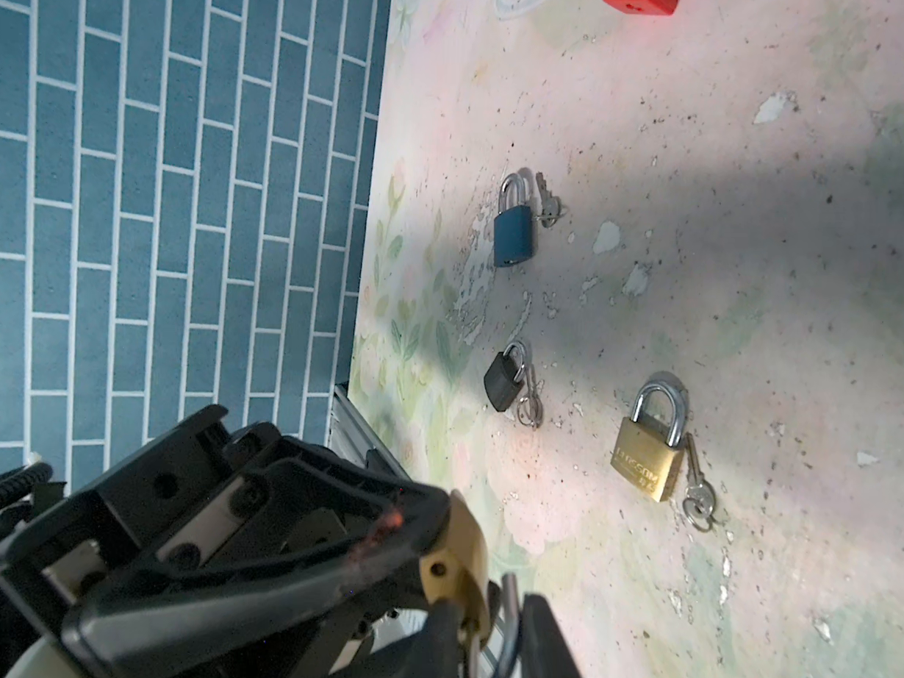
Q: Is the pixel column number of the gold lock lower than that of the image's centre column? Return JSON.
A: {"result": "no"}
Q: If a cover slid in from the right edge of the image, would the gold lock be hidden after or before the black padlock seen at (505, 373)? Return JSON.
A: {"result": "before"}
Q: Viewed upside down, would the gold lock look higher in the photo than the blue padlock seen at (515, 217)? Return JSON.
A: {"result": "yes"}
